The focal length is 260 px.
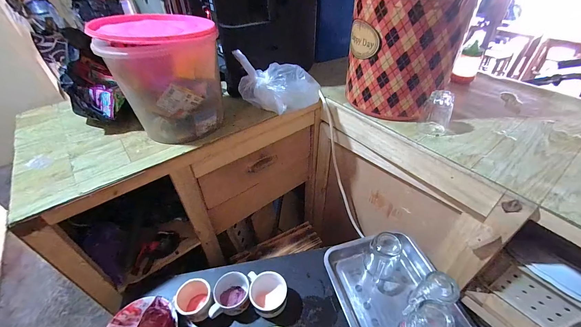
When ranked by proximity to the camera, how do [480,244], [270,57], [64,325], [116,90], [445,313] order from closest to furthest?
[445,313]
[480,244]
[116,90]
[270,57]
[64,325]

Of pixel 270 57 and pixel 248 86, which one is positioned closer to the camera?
pixel 248 86

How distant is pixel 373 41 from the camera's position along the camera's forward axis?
0.61m

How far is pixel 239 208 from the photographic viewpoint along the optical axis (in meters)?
0.90

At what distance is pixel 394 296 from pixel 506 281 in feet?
0.94

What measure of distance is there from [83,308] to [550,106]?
2141 millimetres

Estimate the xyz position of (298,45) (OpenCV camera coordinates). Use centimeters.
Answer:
(2.4, -37.1, 81.1)

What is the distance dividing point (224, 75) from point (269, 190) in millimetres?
425

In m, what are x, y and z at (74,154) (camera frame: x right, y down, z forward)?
(-0.529, -0.023, 0.632)

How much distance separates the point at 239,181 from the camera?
2.704ft

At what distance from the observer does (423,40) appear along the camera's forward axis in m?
0.56

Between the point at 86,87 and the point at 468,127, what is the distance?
1043mm

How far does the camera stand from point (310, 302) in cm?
63.7

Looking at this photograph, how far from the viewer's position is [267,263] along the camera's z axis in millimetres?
721

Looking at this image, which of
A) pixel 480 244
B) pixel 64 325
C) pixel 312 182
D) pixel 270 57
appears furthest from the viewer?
pixel 64 325

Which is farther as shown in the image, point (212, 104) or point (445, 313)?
point (212, 104)

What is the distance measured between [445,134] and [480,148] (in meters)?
0.08

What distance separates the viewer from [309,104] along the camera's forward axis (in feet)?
2.32

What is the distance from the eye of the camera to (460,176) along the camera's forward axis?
56.8 cm

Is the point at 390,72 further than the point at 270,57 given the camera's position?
No

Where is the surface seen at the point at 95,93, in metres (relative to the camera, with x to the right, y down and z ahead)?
(-0.524, -0.190, 0.694)

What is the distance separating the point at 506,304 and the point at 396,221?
32.1 cm

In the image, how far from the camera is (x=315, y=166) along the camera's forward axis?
997mm
